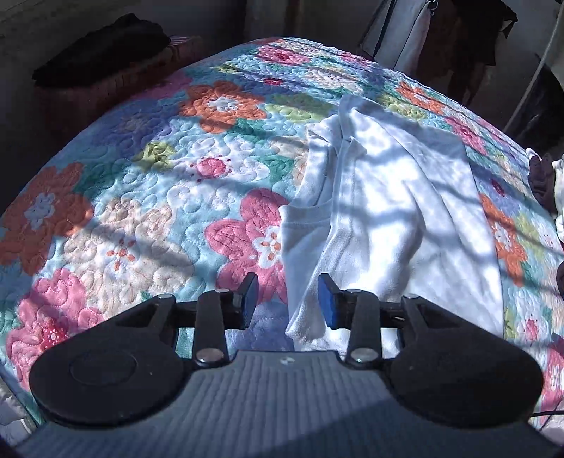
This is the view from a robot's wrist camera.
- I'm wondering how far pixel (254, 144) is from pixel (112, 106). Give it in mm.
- around 310 mm
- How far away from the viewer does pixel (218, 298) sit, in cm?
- around 9.5 cm
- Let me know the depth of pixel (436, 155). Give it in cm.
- around 44.5 cm
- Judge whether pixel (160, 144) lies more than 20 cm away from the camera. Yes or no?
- yes
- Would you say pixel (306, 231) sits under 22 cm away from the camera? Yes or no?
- no
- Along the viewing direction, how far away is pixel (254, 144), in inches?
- around 15.2 in
